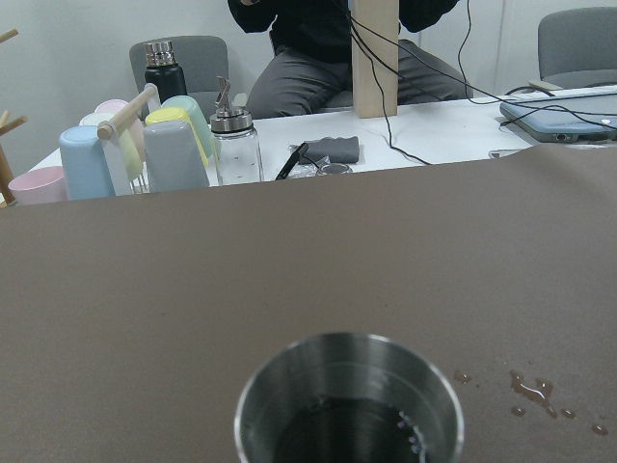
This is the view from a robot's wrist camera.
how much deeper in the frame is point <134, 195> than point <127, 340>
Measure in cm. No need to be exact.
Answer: ~21 cm.
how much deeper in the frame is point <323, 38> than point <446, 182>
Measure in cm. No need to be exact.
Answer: ~82 cm.
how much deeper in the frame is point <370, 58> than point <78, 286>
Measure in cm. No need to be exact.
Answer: ~67 cm.
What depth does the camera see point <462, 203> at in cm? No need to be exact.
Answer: ~43 cm.
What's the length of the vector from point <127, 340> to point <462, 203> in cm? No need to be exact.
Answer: ~31 cm.
